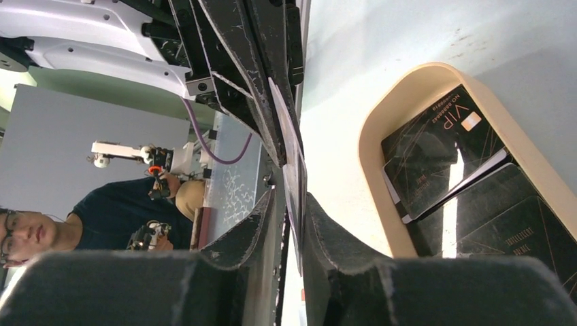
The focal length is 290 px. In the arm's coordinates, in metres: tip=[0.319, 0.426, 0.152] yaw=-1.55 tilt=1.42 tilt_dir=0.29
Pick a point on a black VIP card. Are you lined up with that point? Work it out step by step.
Black VIP card: pixel (441, 151)
Spot straight below the gripper: (431, 218)
Error right in the image ≈ 0.019 m
Error up in the image ≈ 0.044 m
Image right, in the arm's axes = (cos(yaw), sin(yaw)) = (cos(-1.55), sin(-1.55)) = (0.021, -1.000)
Image up, in the arm's axes = (-sin(yaw), cos(yaw)) = (1.000, 0.021)
Move = error right × image right + error up × image up = 0.019 × (0.021, -1.000) + 0.044 × (1.000, 0.021) = (0.044, -0.018) m
Goal = tip + move = (0.319, 0.426) + (0.044, -0.018) = (0.363, 0.408) m
Length of the move = √(0.044² + (-0.018)²) = 0.048 m
Lined up (within 0.02 m)? 0.048 ≥ 0.02, so no
